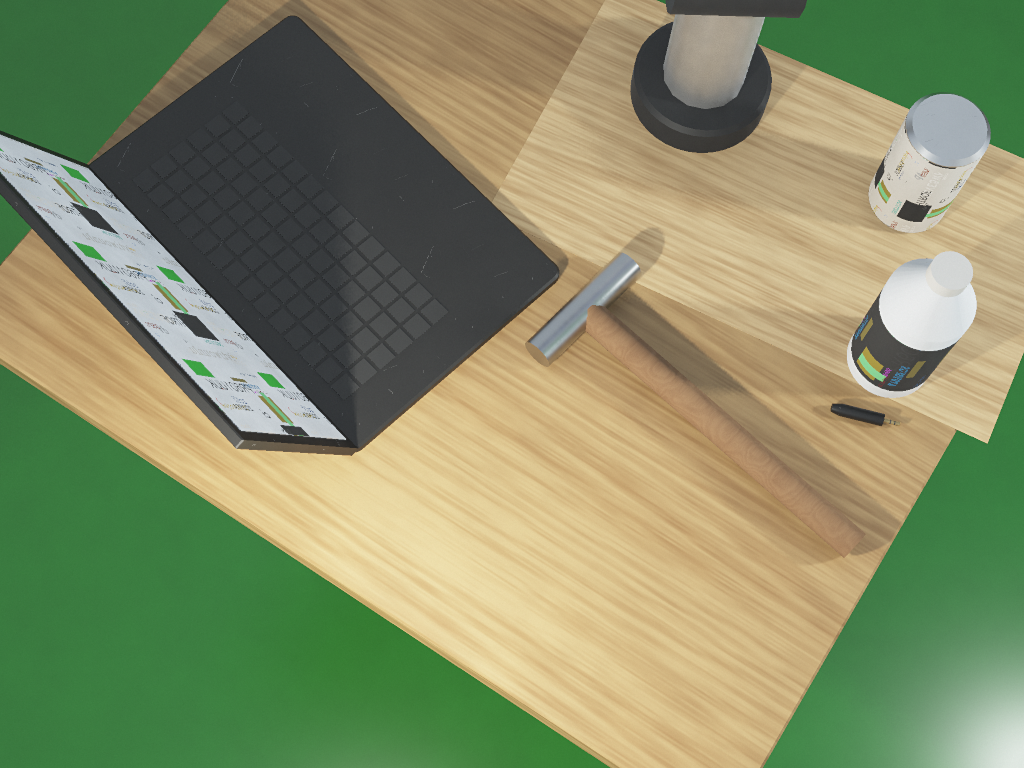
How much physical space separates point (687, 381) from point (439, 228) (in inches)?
9.43

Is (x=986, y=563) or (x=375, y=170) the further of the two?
(x=986, y=563)

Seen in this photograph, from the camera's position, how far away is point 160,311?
1074 mm

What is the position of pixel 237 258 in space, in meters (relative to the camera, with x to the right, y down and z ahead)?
(-0.222, -0.102, 1.235)

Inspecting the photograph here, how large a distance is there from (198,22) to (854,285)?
1.402 m

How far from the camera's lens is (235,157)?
49.90 inches

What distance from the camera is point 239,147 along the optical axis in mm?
1271

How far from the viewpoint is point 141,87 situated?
2.293 metres

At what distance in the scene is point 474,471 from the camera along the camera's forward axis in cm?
119.1

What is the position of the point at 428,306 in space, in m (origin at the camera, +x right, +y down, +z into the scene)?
(-0.067, -0.062, 1.225)

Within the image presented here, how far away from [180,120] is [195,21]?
1.130 metres

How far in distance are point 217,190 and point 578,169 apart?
0.988ft

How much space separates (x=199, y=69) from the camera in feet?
4.297

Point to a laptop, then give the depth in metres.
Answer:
[285, 247], 1.240 metres

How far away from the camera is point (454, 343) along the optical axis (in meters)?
1.216

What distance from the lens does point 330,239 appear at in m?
1.244

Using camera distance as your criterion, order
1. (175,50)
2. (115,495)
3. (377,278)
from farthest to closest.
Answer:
(175,50)
(115,495)
(377,278)

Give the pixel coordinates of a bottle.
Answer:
(913, 324)

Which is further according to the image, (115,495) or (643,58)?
(115,495)
